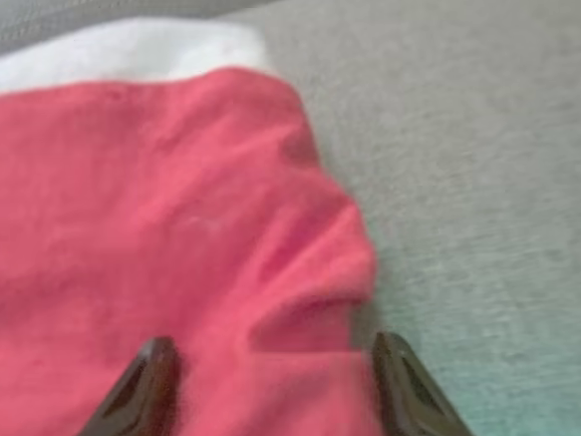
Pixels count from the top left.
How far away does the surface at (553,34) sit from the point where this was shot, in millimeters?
About 169 mm from the camera.

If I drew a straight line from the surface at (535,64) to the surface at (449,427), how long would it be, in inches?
4.8 in

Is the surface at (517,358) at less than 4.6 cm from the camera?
No

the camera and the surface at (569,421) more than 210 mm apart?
No

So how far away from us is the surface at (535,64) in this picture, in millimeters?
Roughly 159 mm from the viewpoint.

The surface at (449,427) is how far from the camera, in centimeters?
It's 7.7 cm away.

